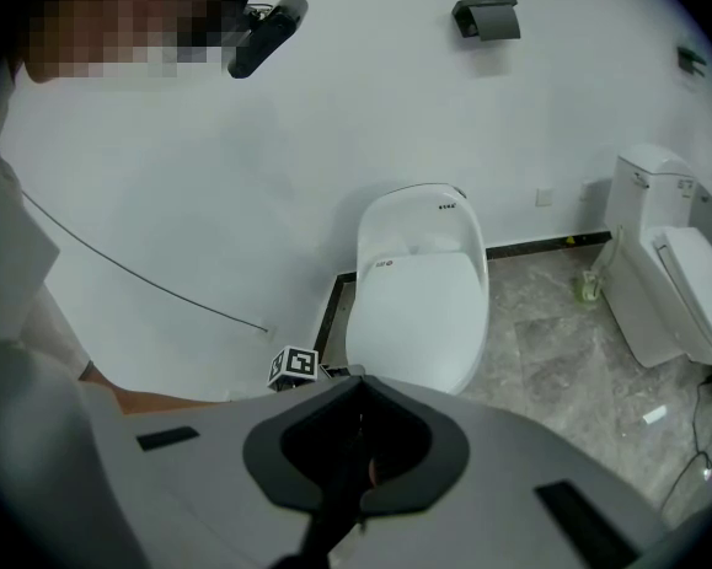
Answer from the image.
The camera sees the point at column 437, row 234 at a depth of 54 cm.
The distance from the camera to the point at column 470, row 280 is 44 cm.
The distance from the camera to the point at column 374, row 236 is 62 cm.
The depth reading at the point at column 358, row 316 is 56 cm.
